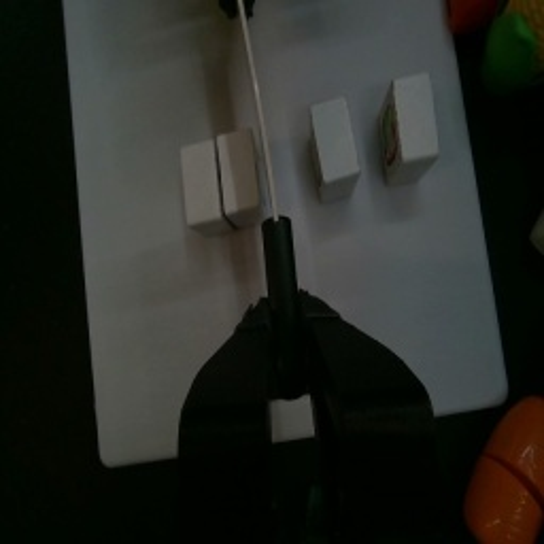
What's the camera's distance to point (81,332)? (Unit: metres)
0.258 m.

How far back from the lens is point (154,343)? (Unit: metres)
0.246 m.

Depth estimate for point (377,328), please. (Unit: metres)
0.229 m.

